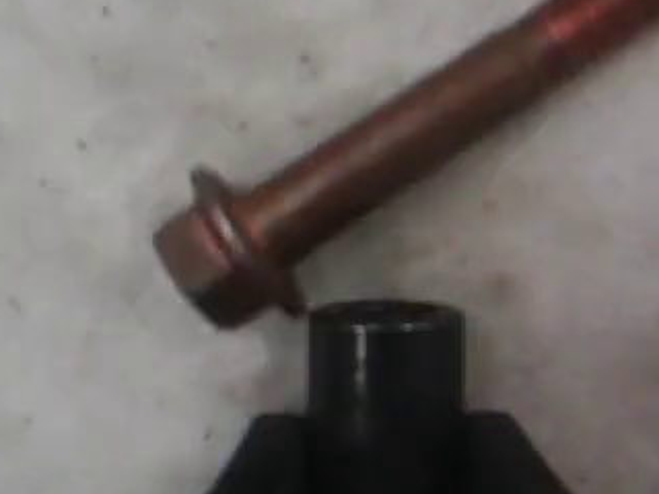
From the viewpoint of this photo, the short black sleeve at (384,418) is 11 cm away.
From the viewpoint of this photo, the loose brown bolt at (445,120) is 11 cm away.
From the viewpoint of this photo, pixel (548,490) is 10 cm away.
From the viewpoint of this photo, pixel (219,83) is 12 cm away.
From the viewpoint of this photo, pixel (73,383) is 12 cm away.
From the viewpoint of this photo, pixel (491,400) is 12 cm away.
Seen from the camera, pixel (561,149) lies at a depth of 12 cm.
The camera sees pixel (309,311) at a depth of 11 cm.
